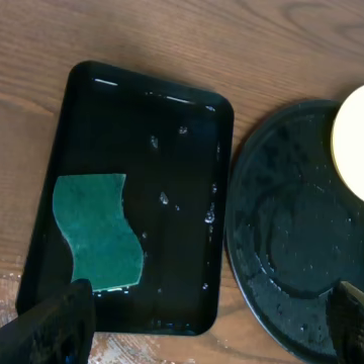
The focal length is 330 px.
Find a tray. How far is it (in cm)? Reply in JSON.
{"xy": [291, 232], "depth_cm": 42.8}
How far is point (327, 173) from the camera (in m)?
0.47
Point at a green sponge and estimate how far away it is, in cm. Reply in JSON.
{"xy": [97, 232], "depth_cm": 34.5}
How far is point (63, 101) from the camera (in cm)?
35.1
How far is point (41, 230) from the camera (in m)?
0.33
